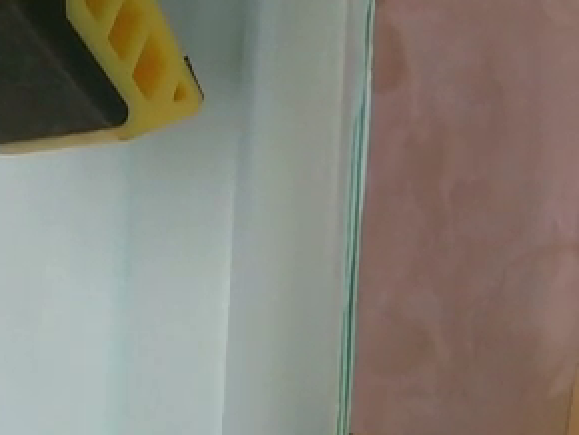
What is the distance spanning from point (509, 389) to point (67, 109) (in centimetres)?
21.1

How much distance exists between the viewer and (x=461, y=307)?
0.919 ft

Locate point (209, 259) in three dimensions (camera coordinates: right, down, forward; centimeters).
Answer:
(-2.4, 1.3, 24.1)

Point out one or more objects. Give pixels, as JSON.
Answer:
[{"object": "panel", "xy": [307, 201]}]

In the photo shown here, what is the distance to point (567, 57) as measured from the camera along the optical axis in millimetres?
290

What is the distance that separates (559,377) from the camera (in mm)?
291

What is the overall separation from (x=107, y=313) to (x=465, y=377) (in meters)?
0.128

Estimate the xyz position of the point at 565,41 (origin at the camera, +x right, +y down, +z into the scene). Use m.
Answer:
(0.104, -0.066, 0.290)

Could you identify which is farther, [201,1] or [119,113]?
[201,1]

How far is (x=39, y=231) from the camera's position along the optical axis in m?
0.230

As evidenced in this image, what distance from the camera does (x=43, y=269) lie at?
0.755 feet

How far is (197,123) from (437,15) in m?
0.098

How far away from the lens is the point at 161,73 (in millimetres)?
144

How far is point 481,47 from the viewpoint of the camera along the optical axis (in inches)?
11.06

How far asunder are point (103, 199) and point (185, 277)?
3.3 cm

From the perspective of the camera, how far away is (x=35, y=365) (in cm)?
23.0

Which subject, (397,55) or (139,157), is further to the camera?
(397,55)

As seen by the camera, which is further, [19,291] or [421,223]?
[421,223]
